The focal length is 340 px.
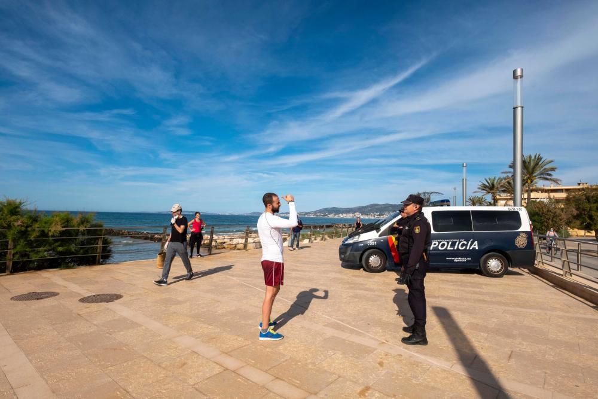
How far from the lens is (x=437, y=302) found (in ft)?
20.7

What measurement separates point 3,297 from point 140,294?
2348mm

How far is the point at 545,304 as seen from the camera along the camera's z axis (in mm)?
6266

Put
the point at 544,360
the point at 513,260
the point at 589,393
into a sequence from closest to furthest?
the point at 589,393 → the point at 544,360 → the point at 513,260

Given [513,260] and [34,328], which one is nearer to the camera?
[34,328]

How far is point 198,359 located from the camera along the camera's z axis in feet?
12.2

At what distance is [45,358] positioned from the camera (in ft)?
12.2

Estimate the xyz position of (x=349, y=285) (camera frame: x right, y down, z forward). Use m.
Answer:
(1.16, 1.96, 7.85)

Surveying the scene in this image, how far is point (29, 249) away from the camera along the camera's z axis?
8750 mm

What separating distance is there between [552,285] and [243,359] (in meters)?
7.94

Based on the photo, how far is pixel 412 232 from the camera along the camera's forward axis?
4.32m

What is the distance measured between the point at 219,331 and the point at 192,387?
1.49m

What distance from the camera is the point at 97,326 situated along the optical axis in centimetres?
471

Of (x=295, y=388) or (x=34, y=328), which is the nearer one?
(x=295, y=388)

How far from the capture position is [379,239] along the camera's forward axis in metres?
9.55

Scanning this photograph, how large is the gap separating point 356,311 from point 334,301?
28.9 inches

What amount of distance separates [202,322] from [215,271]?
4.66 metres

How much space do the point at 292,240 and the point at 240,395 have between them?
12478mm

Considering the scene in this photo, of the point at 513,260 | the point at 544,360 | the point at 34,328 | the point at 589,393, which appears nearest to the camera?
the point at 589,393

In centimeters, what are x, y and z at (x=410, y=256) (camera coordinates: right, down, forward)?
(138, 71, 424)

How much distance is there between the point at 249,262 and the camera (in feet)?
37.0

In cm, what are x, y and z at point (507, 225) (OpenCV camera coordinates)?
(542, 68, 889)

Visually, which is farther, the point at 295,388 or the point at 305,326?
the point at 305,326
